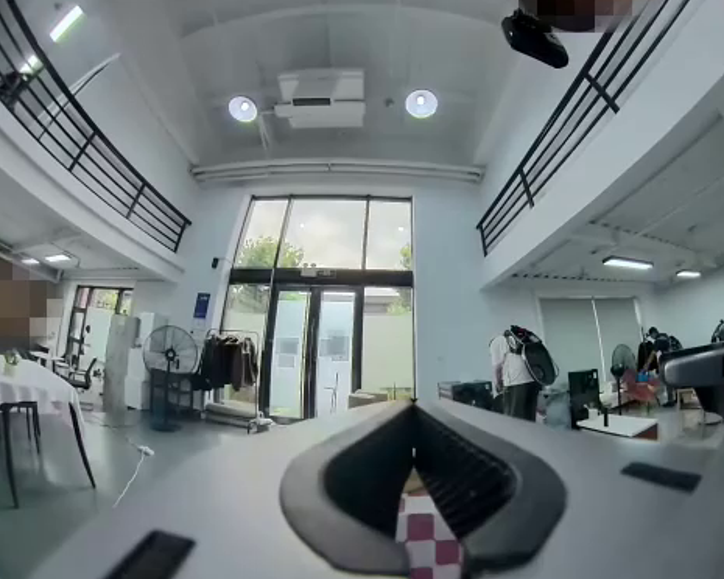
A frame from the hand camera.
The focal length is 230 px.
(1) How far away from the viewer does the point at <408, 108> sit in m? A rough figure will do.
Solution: 3.1
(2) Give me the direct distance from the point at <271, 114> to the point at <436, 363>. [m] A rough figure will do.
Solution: 5.7
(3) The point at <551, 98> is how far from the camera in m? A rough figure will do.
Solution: 1.7
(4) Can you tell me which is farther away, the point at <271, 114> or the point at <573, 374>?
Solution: point at <271, 114>
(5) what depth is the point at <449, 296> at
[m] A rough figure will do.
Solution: 3.8
